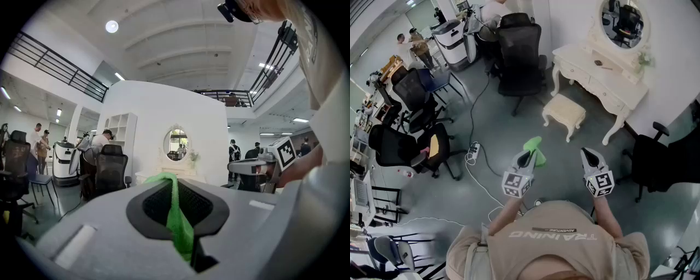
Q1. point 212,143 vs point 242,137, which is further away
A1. point 242,137

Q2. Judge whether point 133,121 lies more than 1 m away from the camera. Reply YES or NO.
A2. YES

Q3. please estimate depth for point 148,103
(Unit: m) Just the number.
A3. 1.87

